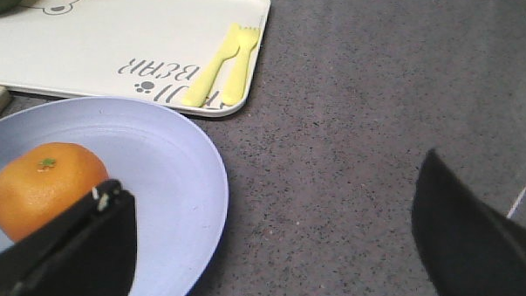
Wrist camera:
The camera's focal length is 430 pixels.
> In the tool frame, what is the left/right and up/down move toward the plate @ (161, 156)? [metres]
left: 0.090, then down: 0.111
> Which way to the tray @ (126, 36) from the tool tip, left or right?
left
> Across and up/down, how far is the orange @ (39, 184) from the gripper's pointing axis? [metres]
left: 0.145, then down: 0.081
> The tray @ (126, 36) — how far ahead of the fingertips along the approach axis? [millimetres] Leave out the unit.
412
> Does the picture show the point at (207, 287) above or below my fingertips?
below
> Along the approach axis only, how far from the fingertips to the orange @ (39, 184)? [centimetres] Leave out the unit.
13.6
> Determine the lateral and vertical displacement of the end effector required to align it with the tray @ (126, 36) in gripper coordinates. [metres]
left: 0.170, then down: 0.052
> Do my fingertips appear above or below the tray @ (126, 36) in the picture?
below
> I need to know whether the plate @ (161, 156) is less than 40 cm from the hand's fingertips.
yes
